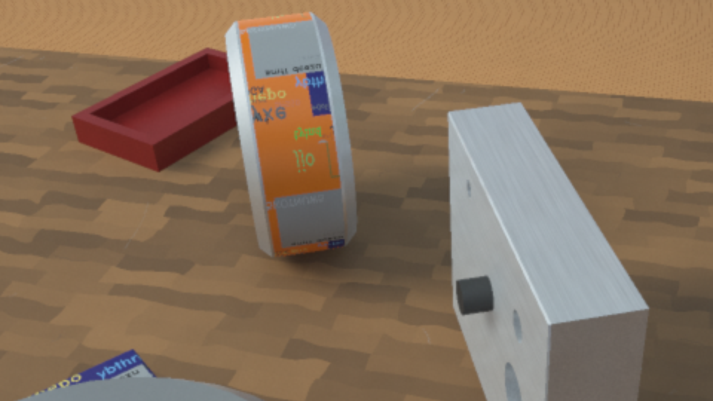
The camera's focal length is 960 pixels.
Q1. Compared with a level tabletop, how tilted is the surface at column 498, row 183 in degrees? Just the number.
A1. 0

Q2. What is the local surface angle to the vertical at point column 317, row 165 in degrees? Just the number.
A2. 14

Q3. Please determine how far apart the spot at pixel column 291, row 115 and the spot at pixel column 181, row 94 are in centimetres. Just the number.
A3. 17.9

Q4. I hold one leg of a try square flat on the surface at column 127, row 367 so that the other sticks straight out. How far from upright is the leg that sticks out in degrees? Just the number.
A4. 0

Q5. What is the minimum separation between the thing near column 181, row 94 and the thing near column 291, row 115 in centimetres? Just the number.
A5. 4.9

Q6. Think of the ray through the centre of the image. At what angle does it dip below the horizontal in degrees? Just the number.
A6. 32

